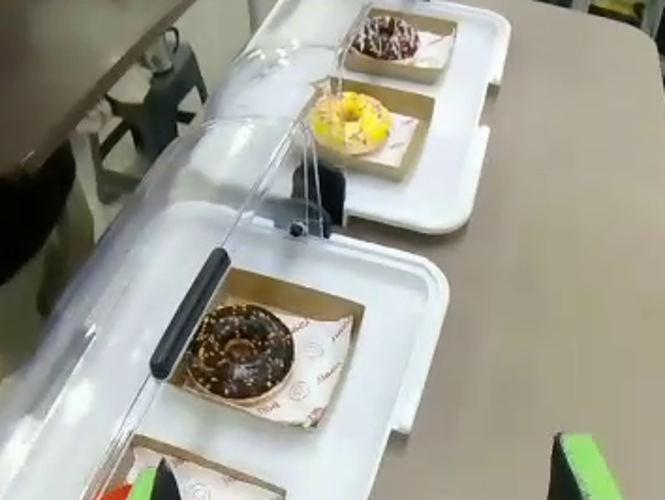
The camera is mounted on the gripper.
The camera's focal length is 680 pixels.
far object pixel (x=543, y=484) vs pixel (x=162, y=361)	pixel (x=543, y=484)
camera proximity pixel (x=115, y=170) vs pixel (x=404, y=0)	pixel (x=404, y=0)
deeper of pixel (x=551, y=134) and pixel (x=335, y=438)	pixel (x=551, y=134)
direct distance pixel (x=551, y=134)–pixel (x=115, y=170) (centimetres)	135.0
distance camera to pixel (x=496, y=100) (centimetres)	84.7
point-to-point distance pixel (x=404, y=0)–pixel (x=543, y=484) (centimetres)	70.2
